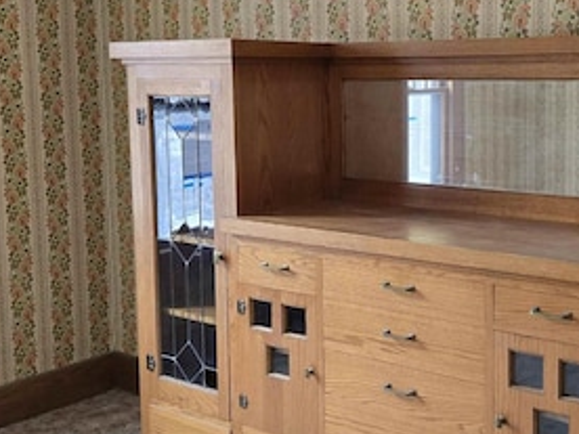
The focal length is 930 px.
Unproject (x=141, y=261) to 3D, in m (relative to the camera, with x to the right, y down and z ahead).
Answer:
(-0.51, 0.15, 3.35)

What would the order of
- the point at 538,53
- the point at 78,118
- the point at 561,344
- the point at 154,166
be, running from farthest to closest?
the point at 78,118 → the point at 154,166 → the point at 538,53 → the point at 561,344

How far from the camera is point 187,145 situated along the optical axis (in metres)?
3.12

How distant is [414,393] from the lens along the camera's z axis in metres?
2.56

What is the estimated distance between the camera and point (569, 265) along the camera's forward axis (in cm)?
216

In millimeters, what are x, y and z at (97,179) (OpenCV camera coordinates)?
(-849, -173, 4281)

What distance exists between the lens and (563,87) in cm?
268

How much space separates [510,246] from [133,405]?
2285 millimetres

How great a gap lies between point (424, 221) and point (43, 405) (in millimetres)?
2104

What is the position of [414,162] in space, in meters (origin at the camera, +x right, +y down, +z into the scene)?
(0.42, -0.18, 3.09)

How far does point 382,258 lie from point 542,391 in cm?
57

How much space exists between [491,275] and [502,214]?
1.84ft

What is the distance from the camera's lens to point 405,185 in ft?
10.2

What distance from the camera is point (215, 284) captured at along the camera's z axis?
3.09 m

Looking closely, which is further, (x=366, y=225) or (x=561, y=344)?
(x=366, y=225)

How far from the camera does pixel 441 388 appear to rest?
98.2 inches

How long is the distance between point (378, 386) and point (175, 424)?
37.0 inches

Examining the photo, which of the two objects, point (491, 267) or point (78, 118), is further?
point (78, 118)

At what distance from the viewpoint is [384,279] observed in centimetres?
258

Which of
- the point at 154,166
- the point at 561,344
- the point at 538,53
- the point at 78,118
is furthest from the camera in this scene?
the point at 78,118

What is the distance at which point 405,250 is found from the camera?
2.49 m

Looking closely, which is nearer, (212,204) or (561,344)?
(561,344)

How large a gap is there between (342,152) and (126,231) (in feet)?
4.47
